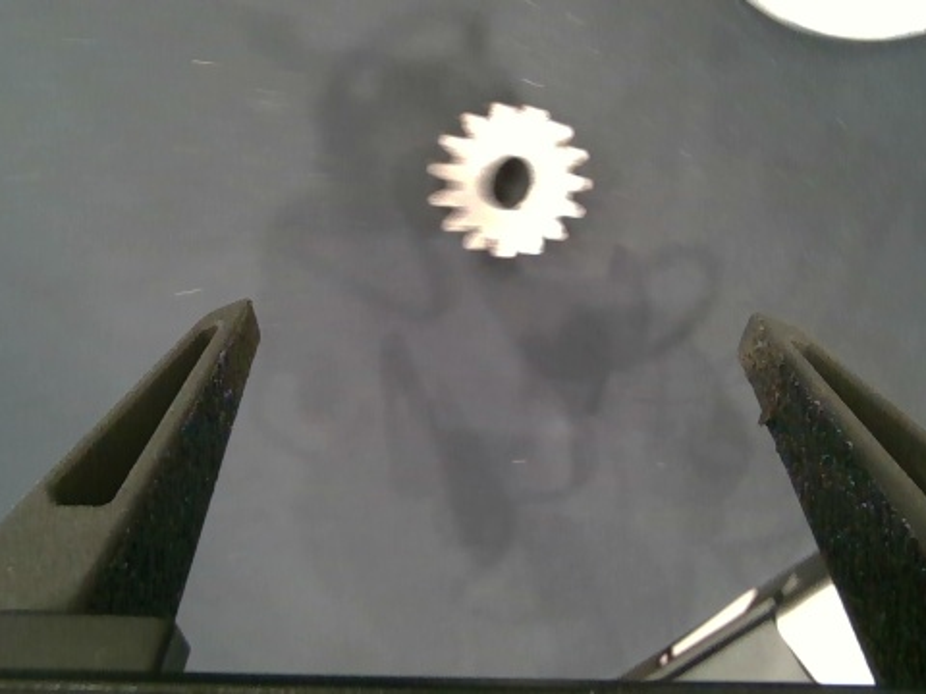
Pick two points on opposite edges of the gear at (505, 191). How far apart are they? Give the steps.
Physical size ≈ 4.2 cm
Opposite edges: (489, 252), (528, 109)
Size in pixels = √((528 − 489)² + (252 − 109)²) = 148 px
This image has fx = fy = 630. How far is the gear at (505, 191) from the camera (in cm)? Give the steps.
Depth = focal length × physical size / size in pixels = 630 × 4.2 / 148 = 17.9 cm
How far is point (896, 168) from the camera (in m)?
0.214
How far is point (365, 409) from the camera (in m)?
0.228
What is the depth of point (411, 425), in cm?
23.2
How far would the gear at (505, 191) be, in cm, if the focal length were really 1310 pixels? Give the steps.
Depth = focal length × physical size / size in pixels = 1310 × 4.2 / 148 = 37.2 cm
